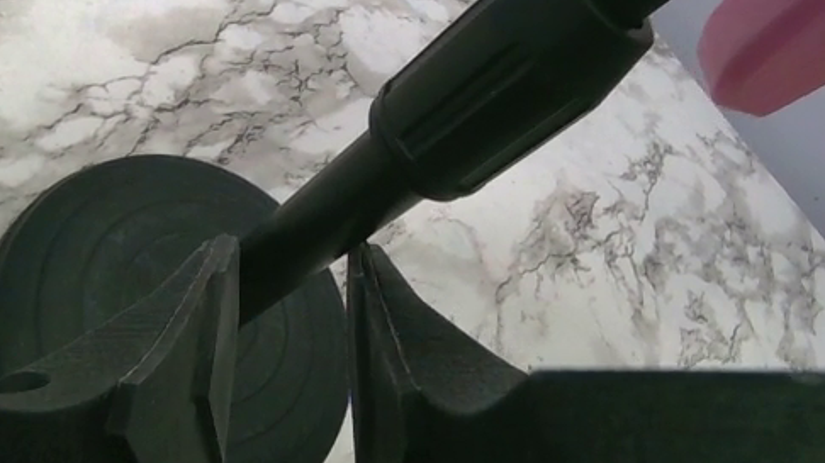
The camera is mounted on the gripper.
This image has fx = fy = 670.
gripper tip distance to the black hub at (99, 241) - 69 mm
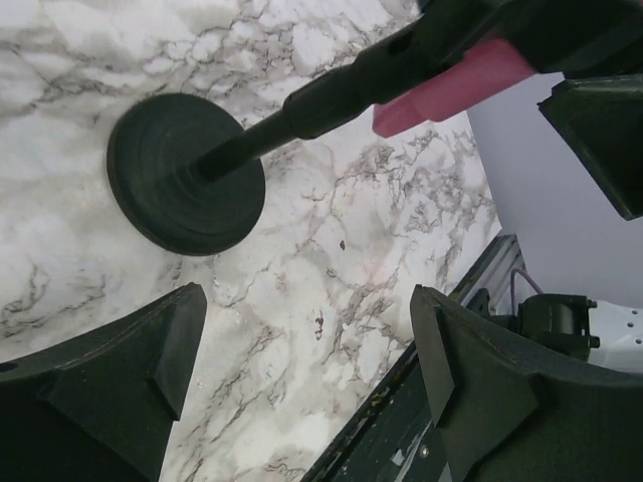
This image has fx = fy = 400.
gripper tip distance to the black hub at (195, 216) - 138 mm
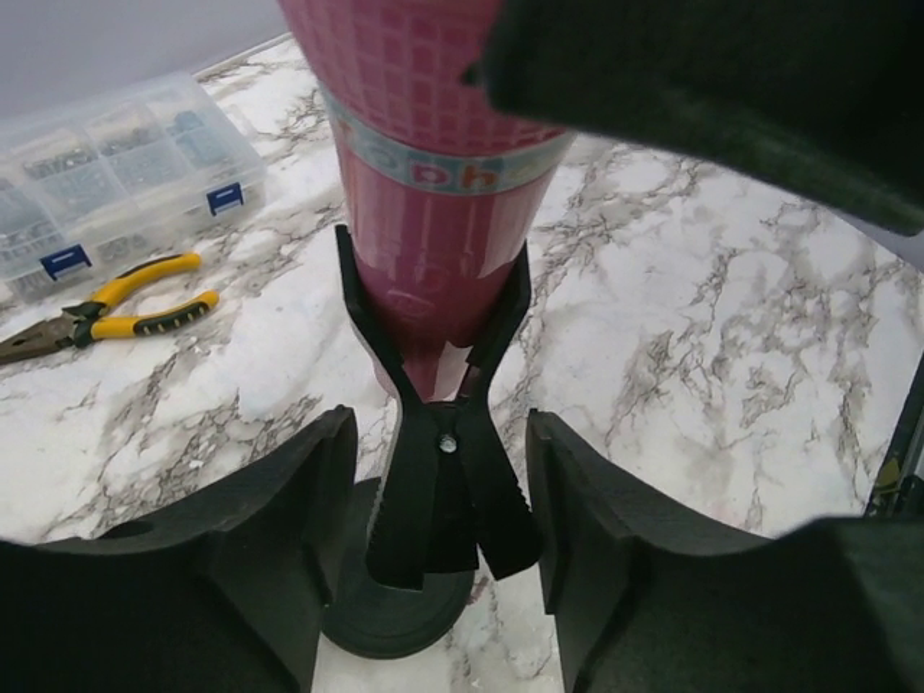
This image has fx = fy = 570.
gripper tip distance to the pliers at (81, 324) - 354 mm
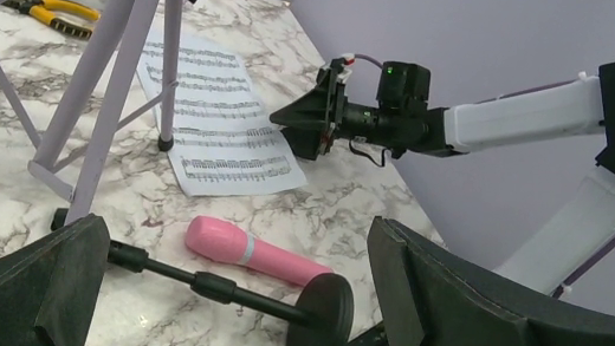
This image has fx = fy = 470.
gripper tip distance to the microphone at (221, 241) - 356 mm
